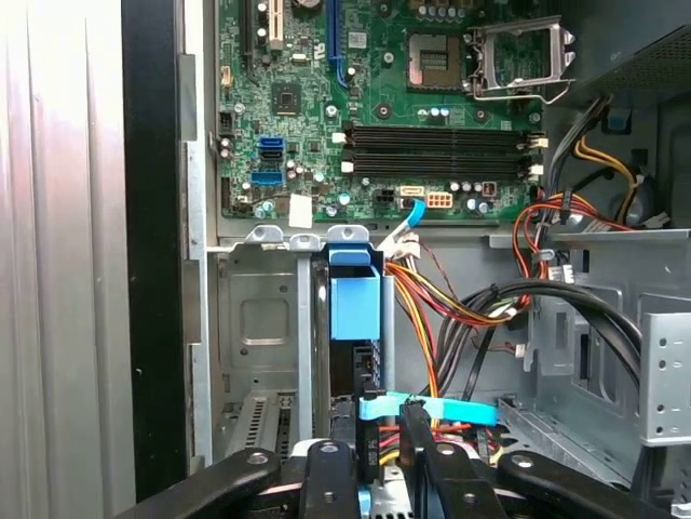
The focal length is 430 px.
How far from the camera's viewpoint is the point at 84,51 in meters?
0.31

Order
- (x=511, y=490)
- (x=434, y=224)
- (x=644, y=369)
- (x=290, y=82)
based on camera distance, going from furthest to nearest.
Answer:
(x=434, y=224) > (x=290, y=82) > (x=644, y=369) > (x=511, y=490)

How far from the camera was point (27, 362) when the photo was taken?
0.32 metres

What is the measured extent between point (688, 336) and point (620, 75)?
0.606ft

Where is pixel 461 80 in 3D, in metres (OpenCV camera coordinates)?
(0.088, -0.140, 0.324)

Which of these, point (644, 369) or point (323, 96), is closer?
point (644, 369)

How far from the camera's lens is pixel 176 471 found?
0.516 ft

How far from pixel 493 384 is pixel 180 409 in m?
0.27

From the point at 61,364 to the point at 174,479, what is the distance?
0.22m

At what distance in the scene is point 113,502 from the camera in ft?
1.07

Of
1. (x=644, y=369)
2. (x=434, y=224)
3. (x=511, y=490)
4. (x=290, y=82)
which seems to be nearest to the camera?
(x=511, y=490)

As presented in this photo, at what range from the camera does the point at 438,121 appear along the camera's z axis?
1.062 ft

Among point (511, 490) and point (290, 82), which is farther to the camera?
point (290, 82)

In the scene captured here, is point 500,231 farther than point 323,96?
Yes

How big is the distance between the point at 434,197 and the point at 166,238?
0.700 ft

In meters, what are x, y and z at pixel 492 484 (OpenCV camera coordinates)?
(0.036, 0.054, 0.104)

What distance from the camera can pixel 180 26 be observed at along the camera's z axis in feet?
0.50

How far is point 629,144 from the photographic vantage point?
1.156ft

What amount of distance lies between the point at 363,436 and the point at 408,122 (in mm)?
233

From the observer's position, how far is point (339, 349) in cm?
18.5

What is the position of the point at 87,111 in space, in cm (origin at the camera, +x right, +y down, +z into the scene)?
(-19.0, -11.3, 31.2)

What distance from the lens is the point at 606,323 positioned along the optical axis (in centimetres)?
24.2

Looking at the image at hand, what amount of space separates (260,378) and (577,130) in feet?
1.01
